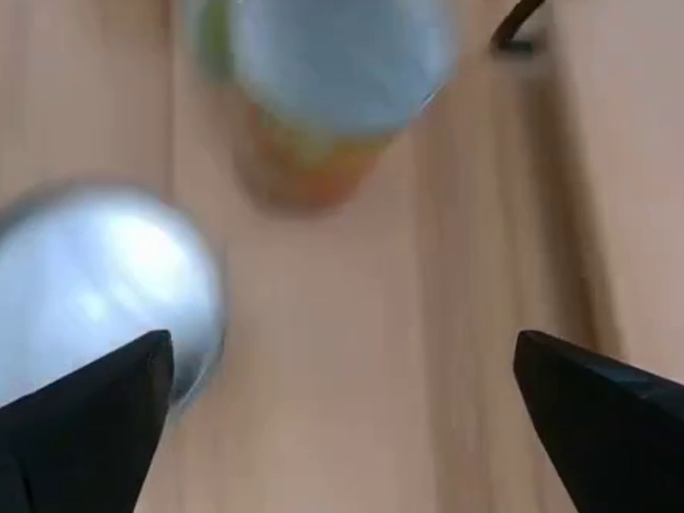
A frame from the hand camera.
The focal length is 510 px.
If the orange-sided can at x=331, y=72 rolls and bumps the silver-topped can at x=83, y=300, does the silver-topped can at x=83, y=300 get pushed right or left as the camera sees it?
Answer: Left
Which way would a fan aimed from the orange-sided can at x=331, y=72 at the silver-topped can at x=83, y=300 push the air, left or right as seen by the camera?
Answer: Left
